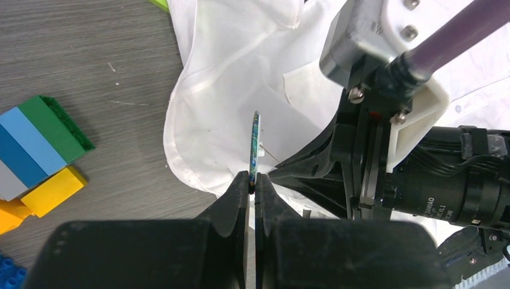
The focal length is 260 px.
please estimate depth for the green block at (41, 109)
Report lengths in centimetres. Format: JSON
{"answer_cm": 23.1}
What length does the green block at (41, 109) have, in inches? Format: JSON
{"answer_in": 2.5}
